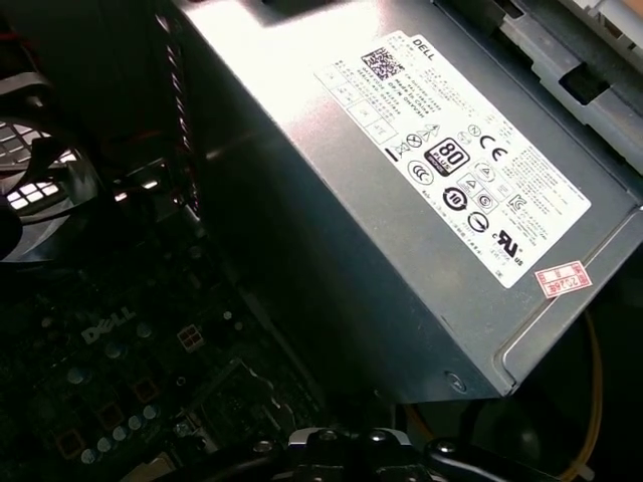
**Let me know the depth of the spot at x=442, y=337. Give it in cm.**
~9.2 cm

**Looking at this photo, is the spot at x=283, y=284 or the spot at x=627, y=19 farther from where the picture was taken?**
the spot at x=283, y=284

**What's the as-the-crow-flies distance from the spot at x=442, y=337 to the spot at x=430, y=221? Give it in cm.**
~2.8 cm

